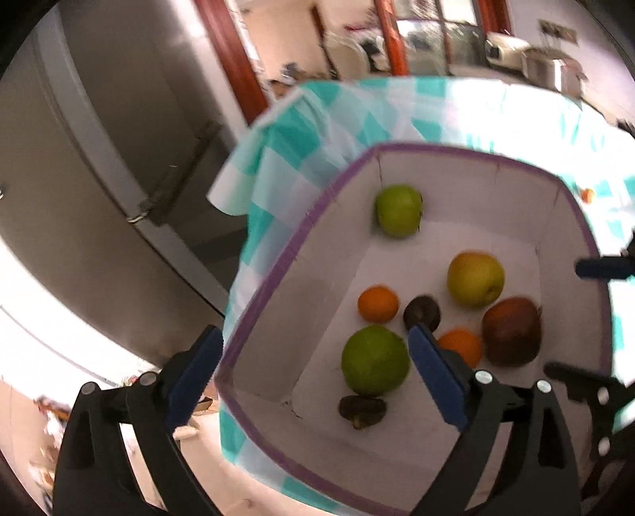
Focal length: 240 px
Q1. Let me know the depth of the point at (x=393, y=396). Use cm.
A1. 19.5

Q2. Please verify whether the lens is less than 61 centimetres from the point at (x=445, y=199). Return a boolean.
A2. true

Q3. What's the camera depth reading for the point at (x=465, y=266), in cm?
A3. 20.3

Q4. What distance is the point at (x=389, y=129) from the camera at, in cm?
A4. 32.6

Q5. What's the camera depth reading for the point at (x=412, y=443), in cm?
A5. 16.0

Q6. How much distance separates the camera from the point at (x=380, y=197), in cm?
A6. 29.0

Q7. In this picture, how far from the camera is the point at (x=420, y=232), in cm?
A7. 30.8

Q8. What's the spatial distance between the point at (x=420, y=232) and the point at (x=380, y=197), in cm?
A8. 7.6

